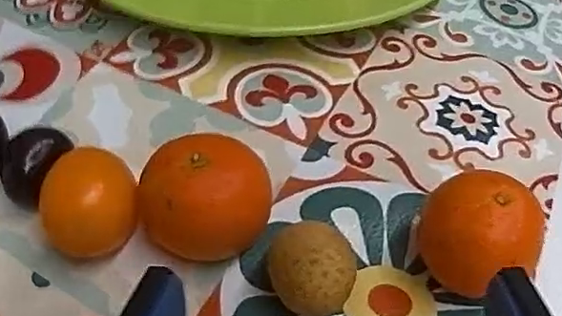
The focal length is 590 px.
Suppose I flip the picture like a mirror. Where does the tan fruit at (x=313, y=267) land relative to the larger orange at (x=482, y=224): right or left?
right
Wiping the photo from its right edge toward its left edge, which gets reached sooner, the tan fruit at (x=313, y=267) or the larger orange at (x=482, y=224)?
the larger orange
